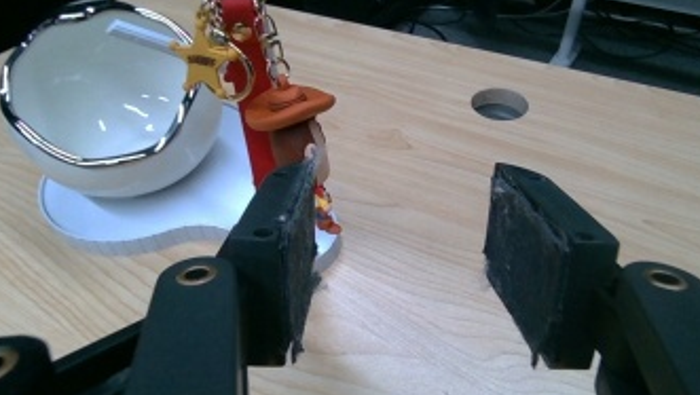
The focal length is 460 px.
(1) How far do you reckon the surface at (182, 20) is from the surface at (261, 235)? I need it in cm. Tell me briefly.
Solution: The distance is about 58.2 cm.
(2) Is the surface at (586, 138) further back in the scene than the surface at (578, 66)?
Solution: No
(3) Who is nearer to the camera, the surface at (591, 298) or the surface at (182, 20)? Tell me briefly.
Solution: The surface at (591, 298), by the look of it.
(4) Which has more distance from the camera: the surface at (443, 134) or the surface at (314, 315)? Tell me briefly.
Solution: The surface at (443, 134) is further away.
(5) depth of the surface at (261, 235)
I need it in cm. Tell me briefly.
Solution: The surface at (261, 235) sits about 7.7 cm away.
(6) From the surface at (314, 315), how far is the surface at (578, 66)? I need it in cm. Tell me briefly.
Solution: About 162.4 cm, straight-line.
